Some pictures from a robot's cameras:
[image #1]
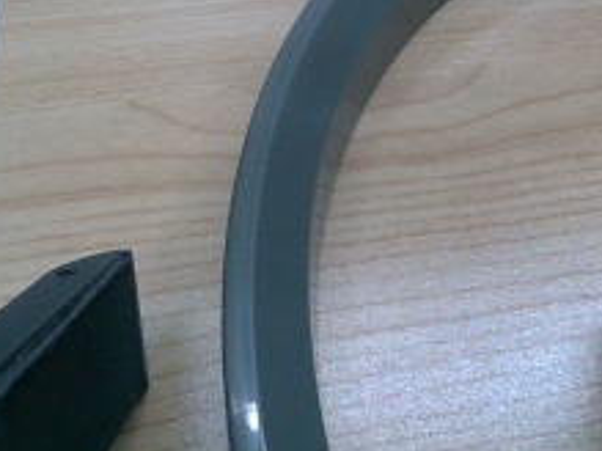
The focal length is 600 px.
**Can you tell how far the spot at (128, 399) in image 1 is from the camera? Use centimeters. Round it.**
9 cm

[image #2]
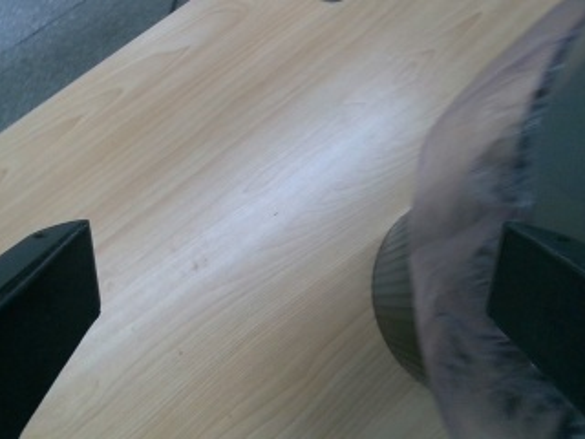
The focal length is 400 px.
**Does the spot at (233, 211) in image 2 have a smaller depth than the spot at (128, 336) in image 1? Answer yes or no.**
no

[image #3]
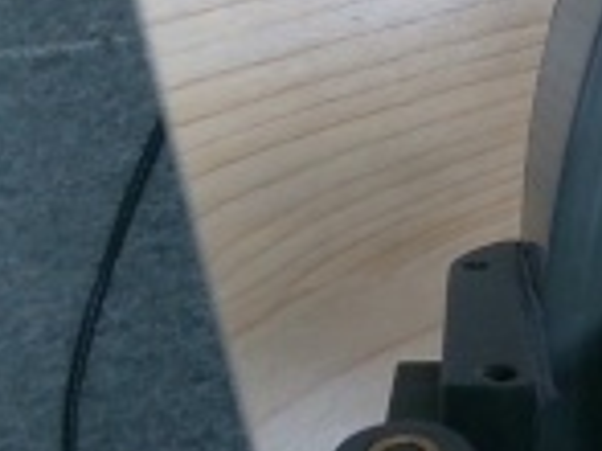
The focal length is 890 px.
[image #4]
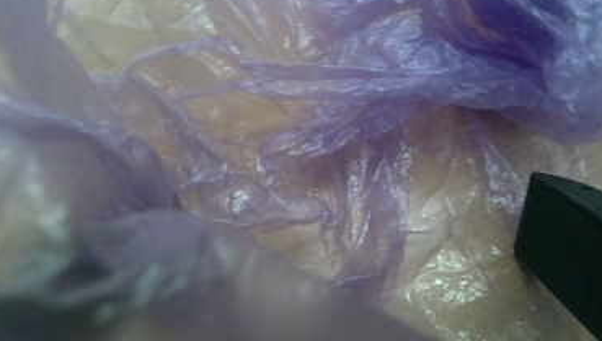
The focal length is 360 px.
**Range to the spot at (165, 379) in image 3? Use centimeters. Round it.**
83 cm

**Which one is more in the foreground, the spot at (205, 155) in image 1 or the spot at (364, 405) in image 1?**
the spot at (364, 405) in image 1

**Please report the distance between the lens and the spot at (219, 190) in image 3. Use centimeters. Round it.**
16 cm

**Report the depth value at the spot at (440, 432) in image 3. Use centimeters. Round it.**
7 cm

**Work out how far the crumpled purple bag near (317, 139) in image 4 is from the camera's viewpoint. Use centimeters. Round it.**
9 cm

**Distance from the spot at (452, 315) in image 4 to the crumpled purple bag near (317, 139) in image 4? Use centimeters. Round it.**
5 cm

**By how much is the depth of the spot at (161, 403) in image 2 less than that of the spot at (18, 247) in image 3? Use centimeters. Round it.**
48 cm

